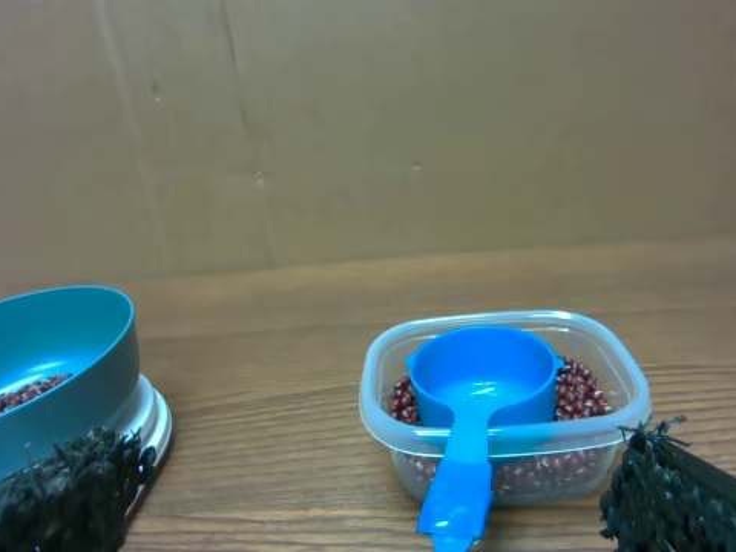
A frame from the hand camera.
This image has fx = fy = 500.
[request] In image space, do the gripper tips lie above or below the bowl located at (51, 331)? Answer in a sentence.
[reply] In the photo, the gripper tips are below the bowl located at (51, 331).
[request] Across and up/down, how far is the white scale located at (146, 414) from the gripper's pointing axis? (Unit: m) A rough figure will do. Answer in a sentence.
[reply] The alignment correction needed for the white scale located at (146, 414) in the gripper frame is 0.17m to the left and 0.16m down.
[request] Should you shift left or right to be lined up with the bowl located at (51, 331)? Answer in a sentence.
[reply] Relative to the end effector, the bowl located at (51, 331) falls on the left.
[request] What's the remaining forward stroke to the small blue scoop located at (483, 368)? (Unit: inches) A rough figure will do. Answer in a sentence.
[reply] The fingertips would draw level with the small blue scoop located at (483, 368) after a forward move of 8in.
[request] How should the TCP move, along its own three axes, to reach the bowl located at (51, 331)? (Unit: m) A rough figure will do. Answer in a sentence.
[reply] The TCP reaches the bowl located at (51, 331) after a tool-frame translation of 0.26m to the left, 0.13m down and 0.26m forward.
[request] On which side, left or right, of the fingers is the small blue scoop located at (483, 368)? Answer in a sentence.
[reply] To line up with the small blue scoop located at (483, 368), the gripper must shift right.
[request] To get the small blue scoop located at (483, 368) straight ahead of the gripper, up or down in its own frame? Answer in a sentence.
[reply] For pointing at the small blue scoop located at (483, 368), the required vertical shift in gripper coordinates is down.
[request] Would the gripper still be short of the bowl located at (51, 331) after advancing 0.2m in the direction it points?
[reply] Yes.
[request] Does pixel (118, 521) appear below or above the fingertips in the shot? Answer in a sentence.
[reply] Pixel (118, 521) appears below the fingertips in the shot.
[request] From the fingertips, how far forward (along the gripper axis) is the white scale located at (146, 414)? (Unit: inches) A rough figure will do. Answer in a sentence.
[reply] Moving straight along its axis, the tool tip reaches the level of the white scale located at (146, 414) after 8in.
